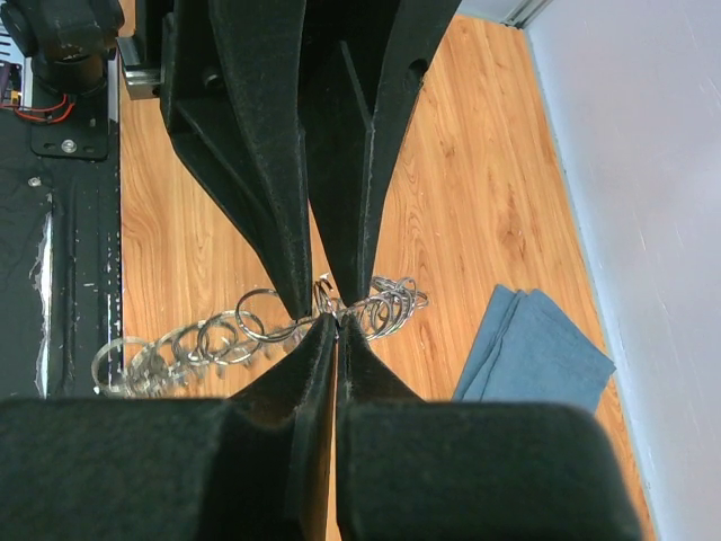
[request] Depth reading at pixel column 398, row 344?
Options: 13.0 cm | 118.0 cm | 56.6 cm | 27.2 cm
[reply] 56.6 cm
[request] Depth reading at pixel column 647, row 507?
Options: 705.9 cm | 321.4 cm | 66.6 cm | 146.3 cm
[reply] 66.6 cm
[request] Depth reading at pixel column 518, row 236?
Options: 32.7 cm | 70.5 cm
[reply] 70.5 cm
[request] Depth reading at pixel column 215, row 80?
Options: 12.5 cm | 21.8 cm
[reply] 12.5 cm
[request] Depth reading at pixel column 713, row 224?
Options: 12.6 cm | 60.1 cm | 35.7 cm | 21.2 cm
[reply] 60.1 cm
